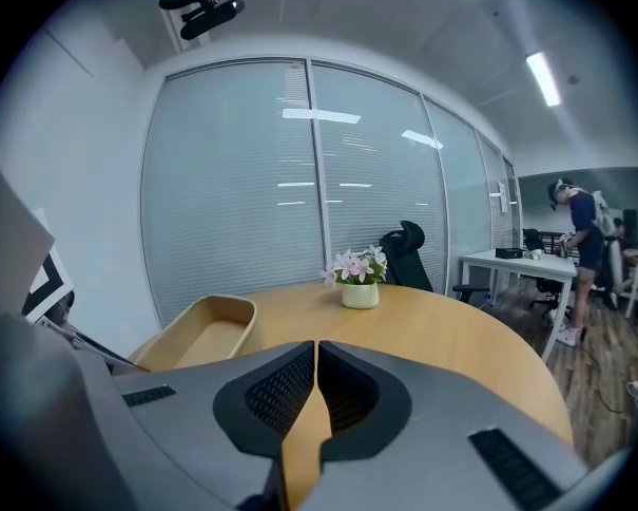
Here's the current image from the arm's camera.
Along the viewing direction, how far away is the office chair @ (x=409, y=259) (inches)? roughly 33.4in
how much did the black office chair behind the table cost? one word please unknown
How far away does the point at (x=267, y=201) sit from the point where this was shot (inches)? roughly 31.6in
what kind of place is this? an office or lab room
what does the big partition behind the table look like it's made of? glass panels with metal frames
